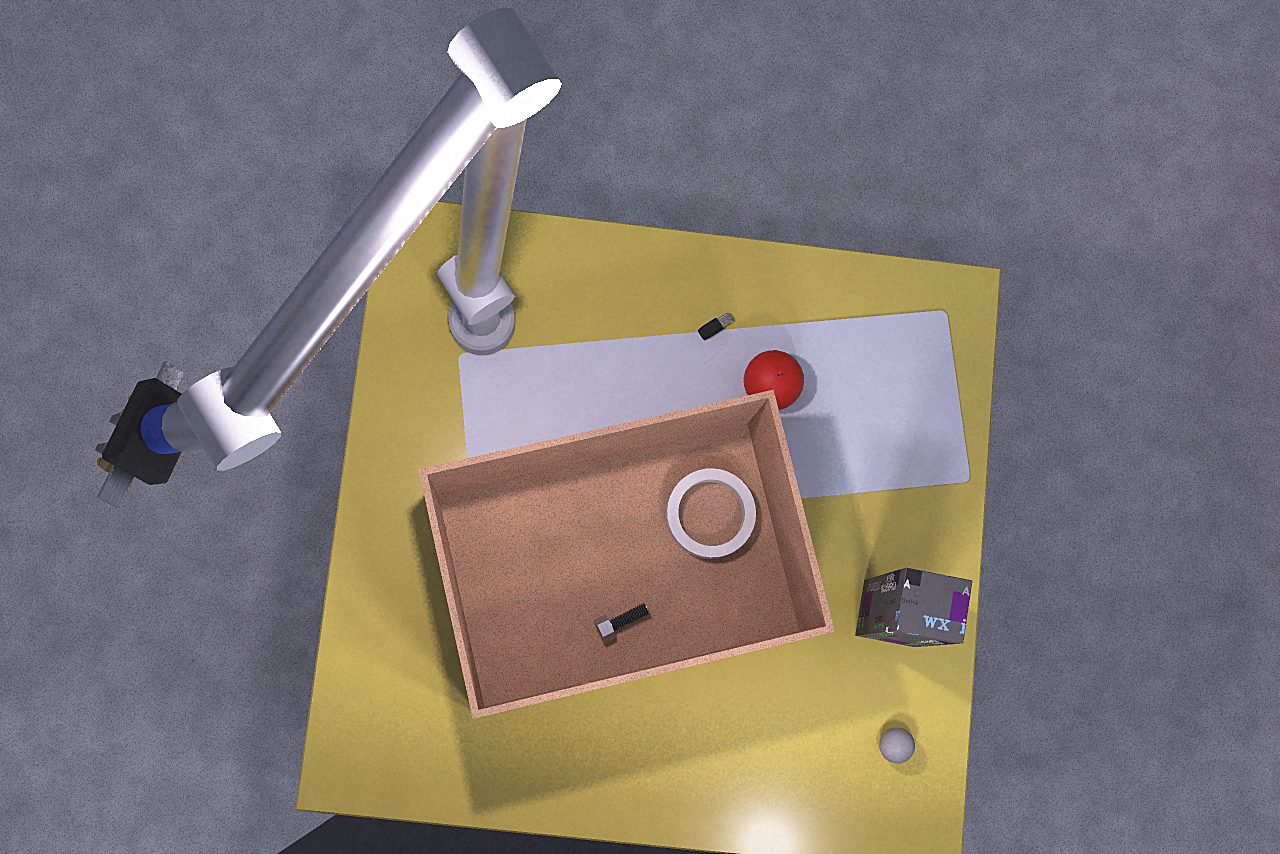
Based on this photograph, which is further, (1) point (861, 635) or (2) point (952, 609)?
(1) point (861, 635)

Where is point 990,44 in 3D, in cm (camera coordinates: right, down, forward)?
(66.3, -72.3, 286.6)

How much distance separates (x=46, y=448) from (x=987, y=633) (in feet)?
5.508

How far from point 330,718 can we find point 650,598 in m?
0.380

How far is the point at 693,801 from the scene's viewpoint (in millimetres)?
1694

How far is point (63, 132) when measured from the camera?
2.724 meters

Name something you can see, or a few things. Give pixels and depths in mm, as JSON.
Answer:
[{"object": "ball", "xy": [897, 745], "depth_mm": 1679}]

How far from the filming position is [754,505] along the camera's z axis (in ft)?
5.651

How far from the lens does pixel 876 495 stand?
1.763 meters

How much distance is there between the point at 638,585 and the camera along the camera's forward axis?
1723 millimetres

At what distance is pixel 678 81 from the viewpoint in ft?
9.232

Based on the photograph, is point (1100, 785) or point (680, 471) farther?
point (1100, 785)

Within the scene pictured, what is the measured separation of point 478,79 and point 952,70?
1.963m

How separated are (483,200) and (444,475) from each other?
40.1cm

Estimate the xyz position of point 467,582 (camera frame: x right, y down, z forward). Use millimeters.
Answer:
(-195, 176, 1712)

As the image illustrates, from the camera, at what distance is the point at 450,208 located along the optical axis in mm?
1787

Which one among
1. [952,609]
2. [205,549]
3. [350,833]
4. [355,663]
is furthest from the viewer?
[205,549]

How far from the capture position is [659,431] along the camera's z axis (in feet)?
5.423
